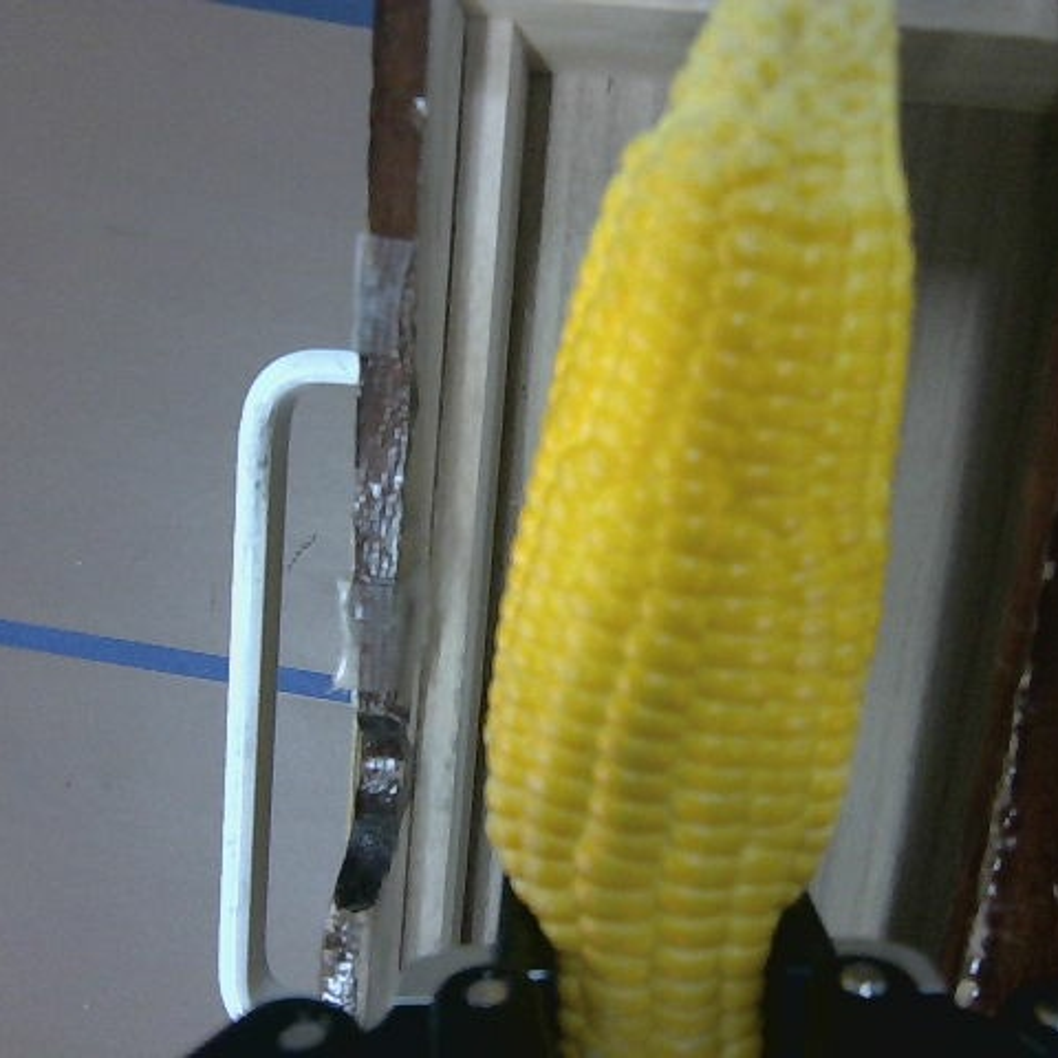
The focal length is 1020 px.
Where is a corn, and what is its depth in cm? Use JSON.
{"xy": [693, 611], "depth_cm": 11.8}
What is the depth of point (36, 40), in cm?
33.1
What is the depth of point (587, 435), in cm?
12.1
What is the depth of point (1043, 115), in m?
0.173
